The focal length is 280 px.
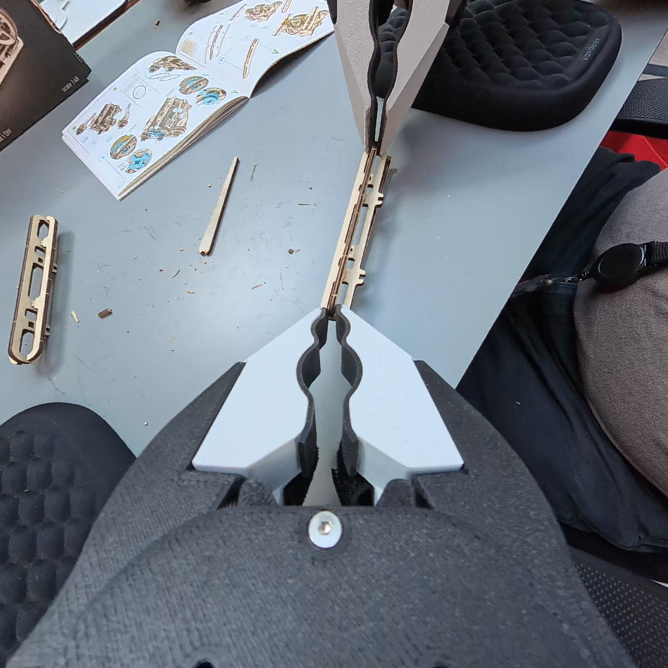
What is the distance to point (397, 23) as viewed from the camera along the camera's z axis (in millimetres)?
244

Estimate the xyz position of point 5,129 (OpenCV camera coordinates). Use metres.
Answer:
(-0.348, -0.216, 0.297)

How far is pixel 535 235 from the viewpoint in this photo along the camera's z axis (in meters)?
0.172

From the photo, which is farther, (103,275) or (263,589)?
(103,275)

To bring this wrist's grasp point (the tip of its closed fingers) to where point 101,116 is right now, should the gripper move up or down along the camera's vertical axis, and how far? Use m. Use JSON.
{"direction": "up", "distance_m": 0.207}

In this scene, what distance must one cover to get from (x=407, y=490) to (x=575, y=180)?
228 millimetres

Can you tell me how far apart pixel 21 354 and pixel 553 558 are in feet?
1.013

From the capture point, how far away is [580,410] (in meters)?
0.249

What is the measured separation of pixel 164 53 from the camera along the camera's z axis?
30.3 cm

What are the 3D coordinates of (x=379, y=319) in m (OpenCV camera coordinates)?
(0.028, -0.009, 0.170)

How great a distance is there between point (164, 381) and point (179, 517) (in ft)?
0.477

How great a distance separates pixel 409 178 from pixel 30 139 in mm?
405

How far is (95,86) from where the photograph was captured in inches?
12.54

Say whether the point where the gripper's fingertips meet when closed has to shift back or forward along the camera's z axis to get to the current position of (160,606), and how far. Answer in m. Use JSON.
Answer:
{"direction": "back", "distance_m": 0.111}

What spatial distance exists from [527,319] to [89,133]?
48.7 centimetres

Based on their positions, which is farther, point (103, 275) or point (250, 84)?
point (250, 84)

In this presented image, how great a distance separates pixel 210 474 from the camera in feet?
0.208

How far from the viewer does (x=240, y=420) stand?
0.075 meters

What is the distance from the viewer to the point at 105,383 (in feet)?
0.605

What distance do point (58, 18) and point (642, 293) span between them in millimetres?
736

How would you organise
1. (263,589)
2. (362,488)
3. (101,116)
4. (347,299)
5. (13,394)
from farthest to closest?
(101,116) > (13,394) > (347,299) > (362,488) > (263,589)

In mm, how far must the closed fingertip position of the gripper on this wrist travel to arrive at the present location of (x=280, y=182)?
134

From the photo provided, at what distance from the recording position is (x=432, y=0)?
0.142 m

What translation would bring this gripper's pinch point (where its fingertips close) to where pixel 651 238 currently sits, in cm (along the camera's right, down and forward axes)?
(23.0, -5.5, 4.9)

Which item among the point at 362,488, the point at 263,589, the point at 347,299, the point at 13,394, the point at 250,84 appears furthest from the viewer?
the point at 250,84

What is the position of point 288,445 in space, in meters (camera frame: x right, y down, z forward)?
(-0.011, 0.027, 0.069)

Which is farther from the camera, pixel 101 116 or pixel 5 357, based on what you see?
pixel 101 116
